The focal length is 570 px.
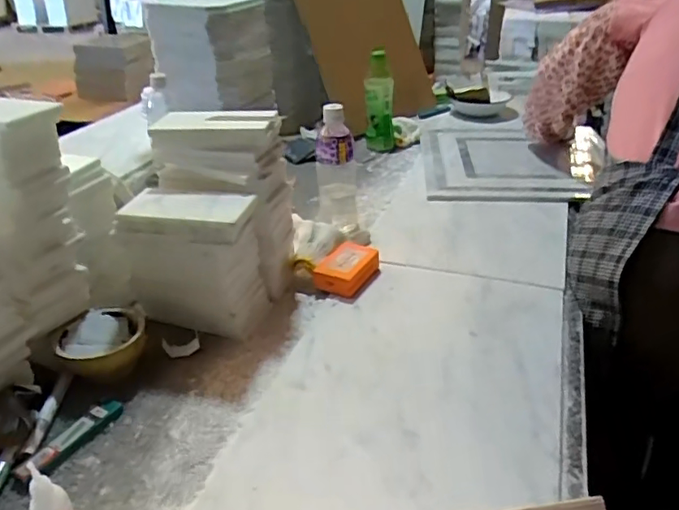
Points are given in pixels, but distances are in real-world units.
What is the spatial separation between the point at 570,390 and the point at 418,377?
0.166 m

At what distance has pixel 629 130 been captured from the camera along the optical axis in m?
0.734

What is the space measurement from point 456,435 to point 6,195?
0.508 metres

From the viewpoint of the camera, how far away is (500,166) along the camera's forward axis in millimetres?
1115

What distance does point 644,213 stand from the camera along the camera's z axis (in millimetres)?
701

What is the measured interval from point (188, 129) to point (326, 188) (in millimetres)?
283

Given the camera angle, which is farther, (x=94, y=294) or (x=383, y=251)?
(x=383, y=251)

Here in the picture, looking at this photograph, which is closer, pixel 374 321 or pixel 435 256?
pixel 374 321

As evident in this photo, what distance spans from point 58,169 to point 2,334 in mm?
189

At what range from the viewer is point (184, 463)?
557 millimetres

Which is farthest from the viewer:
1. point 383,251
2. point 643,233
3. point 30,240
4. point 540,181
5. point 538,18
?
point 538,18

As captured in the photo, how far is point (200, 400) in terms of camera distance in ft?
2.060

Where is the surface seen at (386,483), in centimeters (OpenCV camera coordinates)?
(4.2, 20.7, 52.0)

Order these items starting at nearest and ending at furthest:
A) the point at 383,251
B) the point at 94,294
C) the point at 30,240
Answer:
the point at 30,240 → the point at 94,294 → the point at 383,251

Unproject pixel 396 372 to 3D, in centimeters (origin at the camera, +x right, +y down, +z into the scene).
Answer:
(6.4, 13.1, 64.1)

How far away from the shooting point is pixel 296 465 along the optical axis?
1.735ft

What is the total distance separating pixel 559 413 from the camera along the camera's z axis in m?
0.592

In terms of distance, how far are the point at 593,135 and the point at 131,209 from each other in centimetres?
94.0

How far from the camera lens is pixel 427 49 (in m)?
1.481

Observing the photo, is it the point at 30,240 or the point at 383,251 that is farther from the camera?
the point at 383,251

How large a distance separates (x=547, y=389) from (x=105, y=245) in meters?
0.541

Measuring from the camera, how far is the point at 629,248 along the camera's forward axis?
0.699 meters

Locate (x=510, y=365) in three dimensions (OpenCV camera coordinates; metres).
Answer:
(0.193, 0.124, 0.648)
